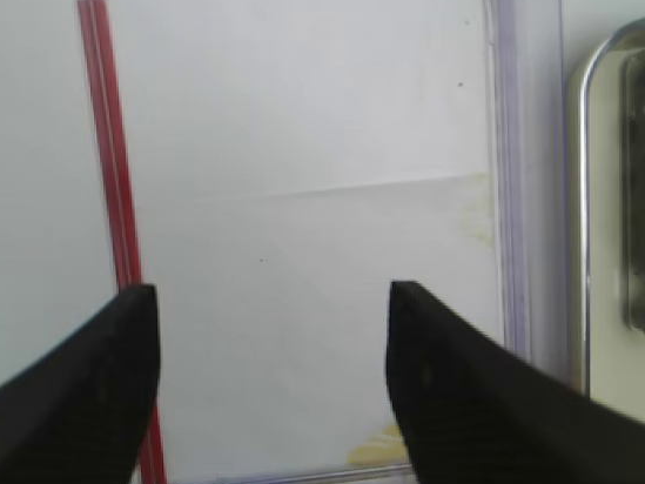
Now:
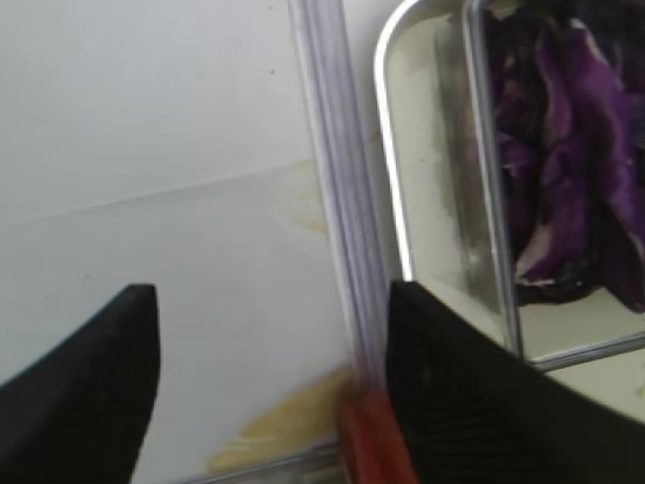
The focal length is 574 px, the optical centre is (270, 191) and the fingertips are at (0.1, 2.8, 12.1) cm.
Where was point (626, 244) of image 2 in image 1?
out of view
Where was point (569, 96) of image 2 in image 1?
out of view
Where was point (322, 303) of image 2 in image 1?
[480, 314]
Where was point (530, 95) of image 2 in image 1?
out of view
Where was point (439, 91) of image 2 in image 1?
[620, 122]
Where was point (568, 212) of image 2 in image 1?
out of view
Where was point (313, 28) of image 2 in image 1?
[505, 46]
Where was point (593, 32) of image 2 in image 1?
out of view
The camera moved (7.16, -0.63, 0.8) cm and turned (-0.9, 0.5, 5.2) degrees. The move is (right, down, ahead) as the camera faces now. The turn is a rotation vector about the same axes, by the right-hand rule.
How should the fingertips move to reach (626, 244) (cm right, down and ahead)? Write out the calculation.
Same point in image 1: out of view, so can't triangulate
Estimated depth ≈ 20.7 cm
Right of the camera = (x − centre x) × depth / focal length = (626 − 270) × 20.7 / 574 = 12.8 cm
Down from the camera = (y − centre y) × depth / focal length = (244 − 191) × 20.7 / 574 = 1.9 cm
From the fingertips = (right, down, depth) − fingertips = (12.8, 1.9, 20.7) − (0.1, 2.8, 12.1) = (12.7, -0.9, 8.6) cm
Is that point where the fingertips would close? no
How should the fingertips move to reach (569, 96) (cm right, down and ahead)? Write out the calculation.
Same point in image 1: out of view, so can't triangulate
Estimated depth ≈ 21.0 cm
Right of the camera ≈ 10.8 cm
Down from the camera ≈ -3.4 cm
From the fingertips = (right, down, depth) − fingertips = (10.8, -3.4, 21.0) − (0.1, 2.8, 12.1) = (10.7, -6.2, 8.9) cm
Is that point where the fingertips would close? no
